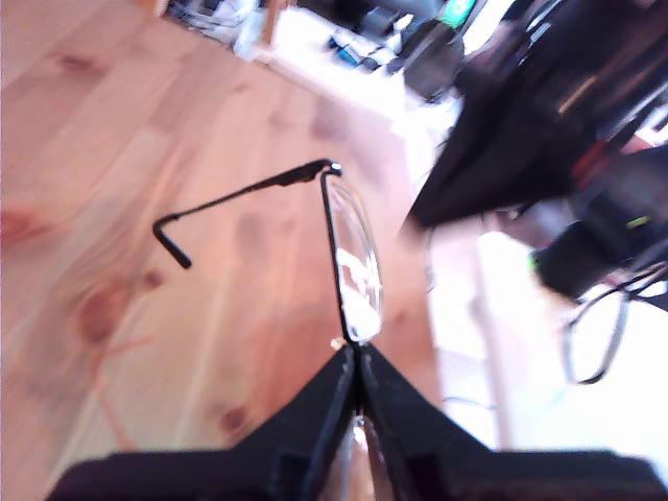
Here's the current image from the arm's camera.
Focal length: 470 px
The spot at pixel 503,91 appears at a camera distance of 0.220 m.
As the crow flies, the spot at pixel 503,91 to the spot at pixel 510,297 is 0.294 m.
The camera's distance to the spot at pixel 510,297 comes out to 0.473 m.
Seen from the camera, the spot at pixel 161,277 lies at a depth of 0.306 m.
